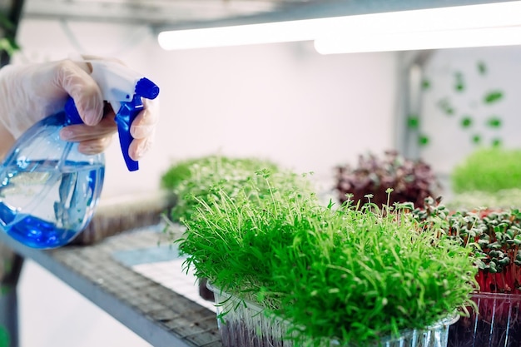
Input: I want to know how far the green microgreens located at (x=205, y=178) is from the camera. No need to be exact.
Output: About 0.90 m
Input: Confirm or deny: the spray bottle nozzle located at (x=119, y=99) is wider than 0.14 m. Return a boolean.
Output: False
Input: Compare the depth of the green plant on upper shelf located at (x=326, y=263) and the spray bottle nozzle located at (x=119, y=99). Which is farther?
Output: The spray bottle nozzle
